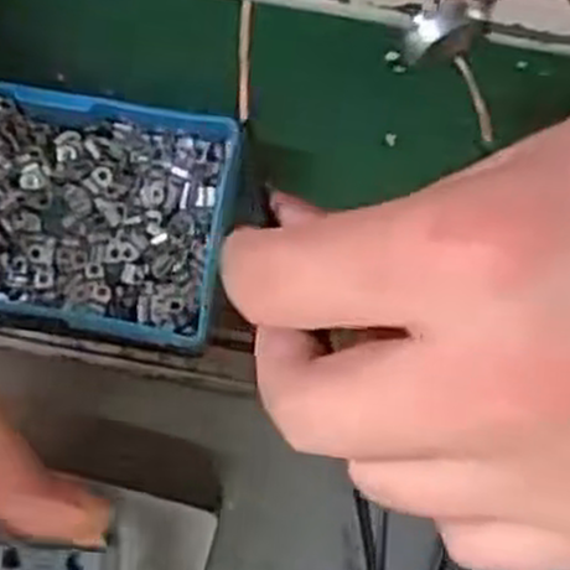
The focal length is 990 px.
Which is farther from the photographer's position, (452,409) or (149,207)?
(149,207)

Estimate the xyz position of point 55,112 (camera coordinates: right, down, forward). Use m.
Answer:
(-0.071, -0.053, 0.306)

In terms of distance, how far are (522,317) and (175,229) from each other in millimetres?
170

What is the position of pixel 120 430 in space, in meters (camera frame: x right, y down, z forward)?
(-0.048, 0.042, 0.284)

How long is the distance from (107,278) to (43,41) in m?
0.082

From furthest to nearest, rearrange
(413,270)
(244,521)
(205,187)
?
(205,187), (244,521), (413,270)

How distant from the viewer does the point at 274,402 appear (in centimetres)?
19.7

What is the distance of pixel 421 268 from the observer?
162 millimetres

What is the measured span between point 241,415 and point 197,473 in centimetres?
2.1

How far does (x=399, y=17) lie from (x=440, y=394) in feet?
0.622

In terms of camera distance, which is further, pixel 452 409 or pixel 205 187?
pixel 205 187

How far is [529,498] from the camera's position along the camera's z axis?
0.170 meters

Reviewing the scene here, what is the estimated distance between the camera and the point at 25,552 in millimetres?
231

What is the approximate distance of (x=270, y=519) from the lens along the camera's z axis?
275 mm

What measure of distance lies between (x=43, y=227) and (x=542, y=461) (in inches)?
7.63

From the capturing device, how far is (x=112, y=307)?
0.993 feet

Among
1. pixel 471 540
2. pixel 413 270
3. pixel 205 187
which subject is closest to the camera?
pixel 413 270

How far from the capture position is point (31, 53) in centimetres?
32.1

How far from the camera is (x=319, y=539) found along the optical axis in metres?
0.273

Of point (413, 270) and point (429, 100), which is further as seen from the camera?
point (429, 100)

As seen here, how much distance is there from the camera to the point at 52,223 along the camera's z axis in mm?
311

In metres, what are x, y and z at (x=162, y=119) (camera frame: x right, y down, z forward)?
(-0.038, -0.052, 0.313)
